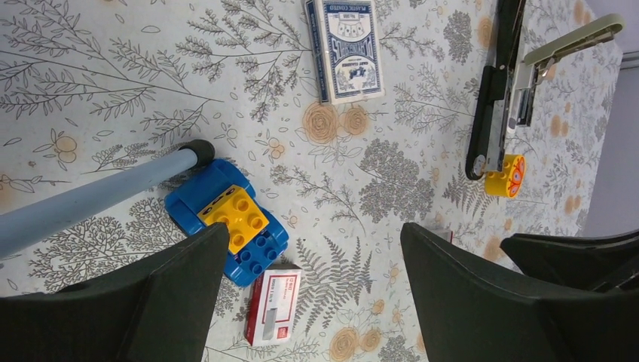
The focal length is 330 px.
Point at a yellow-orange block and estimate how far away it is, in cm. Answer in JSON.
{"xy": [233, 210], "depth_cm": 20.6}
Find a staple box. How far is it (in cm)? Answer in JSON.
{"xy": [276, 286], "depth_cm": 27.7}
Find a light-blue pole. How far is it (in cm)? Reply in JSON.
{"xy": [32, 222], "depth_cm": 10.9}
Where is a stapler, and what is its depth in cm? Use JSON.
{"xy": [511, 78], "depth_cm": 41.8}
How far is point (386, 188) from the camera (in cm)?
35.7
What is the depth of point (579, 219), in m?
0.686
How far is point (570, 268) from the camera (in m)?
0.295
